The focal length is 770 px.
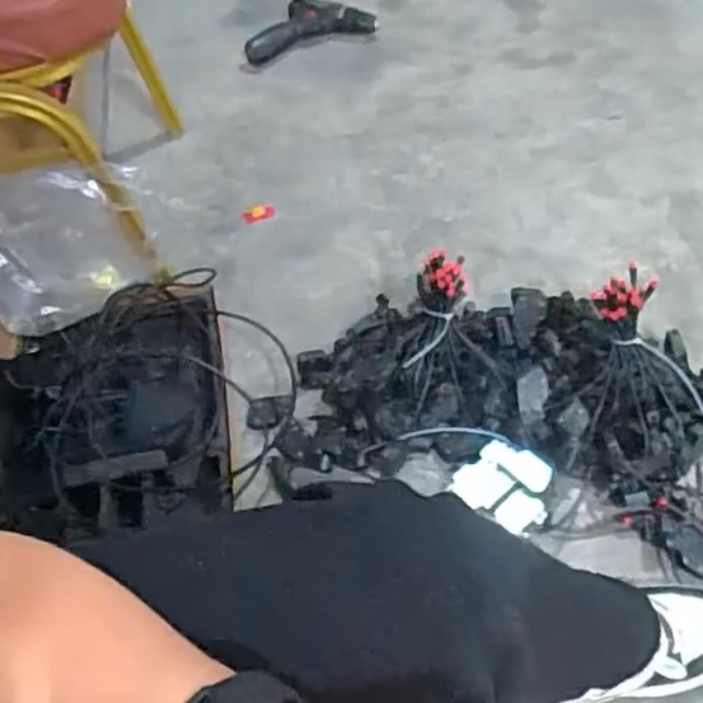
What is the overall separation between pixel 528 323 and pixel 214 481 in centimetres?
43.8

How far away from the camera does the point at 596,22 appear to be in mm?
1490

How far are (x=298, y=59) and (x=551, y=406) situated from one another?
94.8cm

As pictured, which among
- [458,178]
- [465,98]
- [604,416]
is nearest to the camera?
[604,416]

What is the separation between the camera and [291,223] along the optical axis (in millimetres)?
1245

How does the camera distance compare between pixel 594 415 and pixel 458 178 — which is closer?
pixel 594 415

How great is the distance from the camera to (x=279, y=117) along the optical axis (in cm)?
138.3

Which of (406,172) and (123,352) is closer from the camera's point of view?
(123,352)

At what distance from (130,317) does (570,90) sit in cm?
85.6

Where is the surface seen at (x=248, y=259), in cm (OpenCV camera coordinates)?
(-15.9, -14.1, 120.7)

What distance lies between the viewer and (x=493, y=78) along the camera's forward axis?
141.4 centimetres

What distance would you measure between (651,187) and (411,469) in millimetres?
642

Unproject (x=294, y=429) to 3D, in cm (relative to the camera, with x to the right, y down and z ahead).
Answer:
(-7.2, 10.0, 98.6)

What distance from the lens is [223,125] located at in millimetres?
1392

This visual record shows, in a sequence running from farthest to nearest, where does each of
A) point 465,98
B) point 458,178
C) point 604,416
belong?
point 465,98
point 458,178
point 604,416

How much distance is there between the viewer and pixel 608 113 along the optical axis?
129.4cm

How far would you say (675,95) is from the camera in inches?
51.52

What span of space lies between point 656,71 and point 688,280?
0.459 metres

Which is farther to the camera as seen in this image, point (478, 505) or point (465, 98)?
point (465, 98)

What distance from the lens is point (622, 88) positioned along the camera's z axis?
131.2cm

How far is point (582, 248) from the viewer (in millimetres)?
1140

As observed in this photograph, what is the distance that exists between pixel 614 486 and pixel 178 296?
0.587 metres

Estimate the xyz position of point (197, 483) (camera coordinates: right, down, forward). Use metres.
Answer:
(-0.180, 0.157, 0.907)
